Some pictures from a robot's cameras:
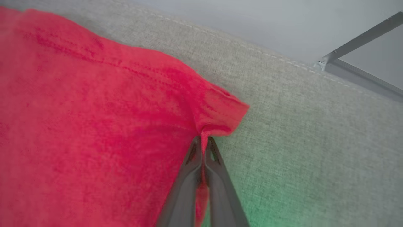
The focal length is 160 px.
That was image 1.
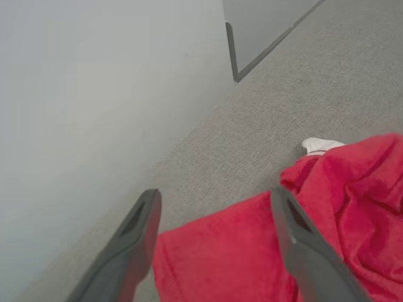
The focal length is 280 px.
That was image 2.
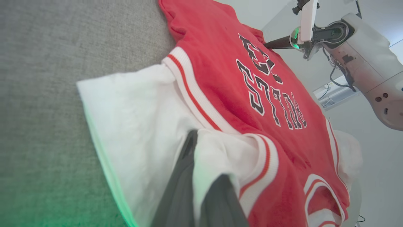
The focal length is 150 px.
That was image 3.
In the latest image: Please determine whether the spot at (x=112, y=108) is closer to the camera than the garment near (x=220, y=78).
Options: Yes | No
Yes
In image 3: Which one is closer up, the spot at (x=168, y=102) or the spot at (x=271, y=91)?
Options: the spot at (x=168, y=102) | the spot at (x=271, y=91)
the spot at (x=168, y=102)
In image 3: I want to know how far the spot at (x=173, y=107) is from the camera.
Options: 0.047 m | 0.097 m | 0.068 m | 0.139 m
0.097 m
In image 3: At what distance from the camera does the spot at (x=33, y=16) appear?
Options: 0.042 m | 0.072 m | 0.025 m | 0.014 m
0.072 m
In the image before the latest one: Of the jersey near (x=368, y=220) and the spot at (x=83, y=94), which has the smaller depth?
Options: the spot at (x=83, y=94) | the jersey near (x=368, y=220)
the jersey near (x=368, y=220)
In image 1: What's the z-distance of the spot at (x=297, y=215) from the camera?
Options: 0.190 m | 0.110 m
0.110 m
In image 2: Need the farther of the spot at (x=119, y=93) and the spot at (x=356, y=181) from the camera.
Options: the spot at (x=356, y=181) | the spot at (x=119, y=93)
the spot at (x=119, y=93)
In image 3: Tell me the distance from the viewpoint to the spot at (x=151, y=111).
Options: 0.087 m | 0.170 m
0.087 m
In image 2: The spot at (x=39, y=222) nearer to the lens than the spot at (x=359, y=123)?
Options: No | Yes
No
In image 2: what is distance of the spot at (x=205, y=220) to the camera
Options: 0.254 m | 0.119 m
0.254 m
